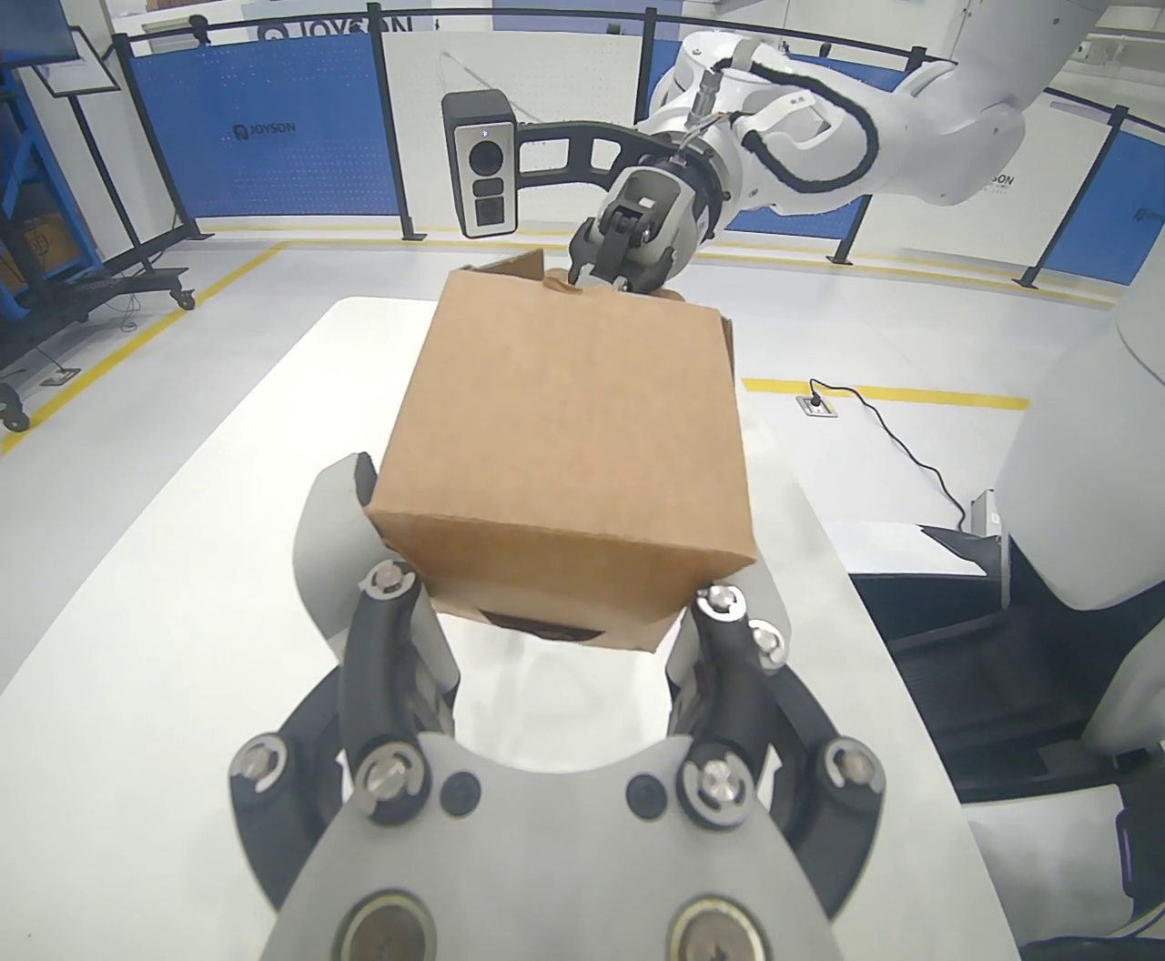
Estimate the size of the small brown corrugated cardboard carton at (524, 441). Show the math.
Physical size ≈ 7.7 cm
Edges: (402, 402), (750, 514)
Apparent size = √((750 - 402)² + (514 - 402)²) = 366 px
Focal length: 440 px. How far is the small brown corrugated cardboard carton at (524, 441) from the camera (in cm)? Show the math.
Distance from the camera = focal length × physical size / apparent size = 440 × 7.7 / 366 = 9.3 cm
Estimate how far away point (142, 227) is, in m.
2.44
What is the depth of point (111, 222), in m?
2.19
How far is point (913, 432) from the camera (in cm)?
153.2
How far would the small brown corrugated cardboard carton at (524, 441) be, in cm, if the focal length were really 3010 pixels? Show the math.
Distance from the camera = focal length × physical size / apparent size = 3010 × 7.7 / 366 = 63.3 cm
